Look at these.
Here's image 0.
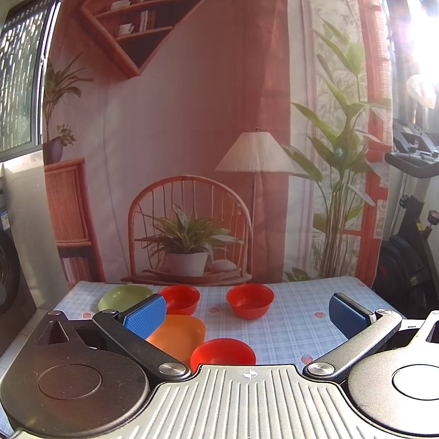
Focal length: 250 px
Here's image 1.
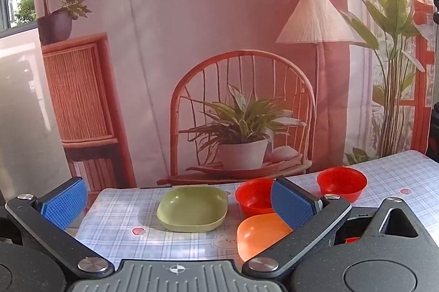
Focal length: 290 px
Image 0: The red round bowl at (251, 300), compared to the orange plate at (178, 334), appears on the right side in the image.
